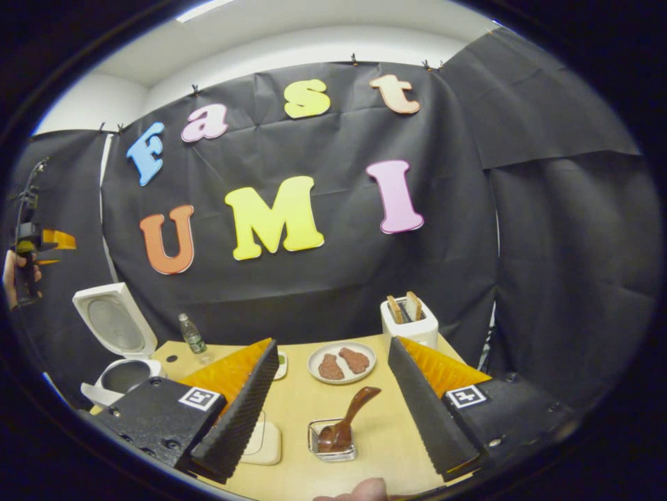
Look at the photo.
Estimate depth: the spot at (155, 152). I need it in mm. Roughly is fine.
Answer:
699 millimeters from the camera.
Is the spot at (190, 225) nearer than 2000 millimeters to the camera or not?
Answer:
yep
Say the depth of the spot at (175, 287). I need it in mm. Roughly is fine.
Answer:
Roughly 784 millimeters.
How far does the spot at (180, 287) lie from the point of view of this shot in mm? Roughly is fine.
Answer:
Estimated at 786 millimeters.
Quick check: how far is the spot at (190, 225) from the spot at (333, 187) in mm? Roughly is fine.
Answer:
Around 611 millimeters, point to point.
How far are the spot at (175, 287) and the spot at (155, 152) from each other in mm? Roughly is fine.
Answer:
About 742 millimeters, straight-line.
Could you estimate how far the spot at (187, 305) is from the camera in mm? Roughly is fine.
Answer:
I'd estimate 792 millimeters.
